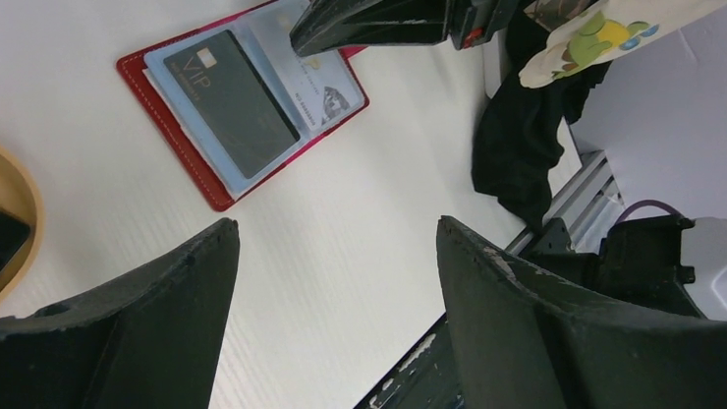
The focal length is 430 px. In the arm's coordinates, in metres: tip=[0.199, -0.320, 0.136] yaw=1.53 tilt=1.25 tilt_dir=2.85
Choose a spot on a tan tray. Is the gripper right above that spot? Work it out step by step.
Tan tray: pixel (12, 183)
Where the gripper would land: (206, 256)
Error right in the image ≈ -0.096 m
Error up in the image ≈ 0.024 m
Image right, in the arm's axes = (cos(yaw), sin(yaw)) = (cos(1.53), sin(1.53)) = (0.041, 0.999)
Image up, in the arm's axes = (-sin(yaw), cos(yaw)) = (-0.999, 0.041)
Move = error right * image right + error up * image up = -0.096 * (0.041, 0.999) + 0.024 * (-0.999, 0.041) = (-0.028, -0.095) m
Goal = tip + move = (0.199, -0.320) + (-0.028, -0.095) = (0.171, -0.415) m
Length of the move = sqrt((-0.028)^2 + (-0.095)^2) = 0.099 m
Lined up (within 0.02 m)? 0.099 >= 0.02, so no
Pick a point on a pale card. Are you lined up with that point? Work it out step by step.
Pale card: pixel (315, 94)
Where the gripper would land: (206, 256)
Error right in the image ≈ 0.064 m
Error up in the image ≈ 0.116 m
Image right, in the arm's axes = (cos(yaw), sin(yaw)) = (cos(1.53), sin(1.53)) = (0.041, 0.999)
Image up, in the arm's axes = (-sin(yaw), cos(yaw)) = (-0.999, 0.041)
Move = error right * image right + error up * image up = 0.064 * (0.041, 0.999) + 0.116 * (-0.999, 0.041) = (-0.113, 0.069) m
Goal = tip + move = (0.199, -0.320) + (-0.113, 0.069) = (0.086, -0.251) m
Length of the move = sqrt((-0.113)^2 + 0.069^2) = 0.132 m
Lined up (within 0.02 m)? 0.132 >= 0.02, so no
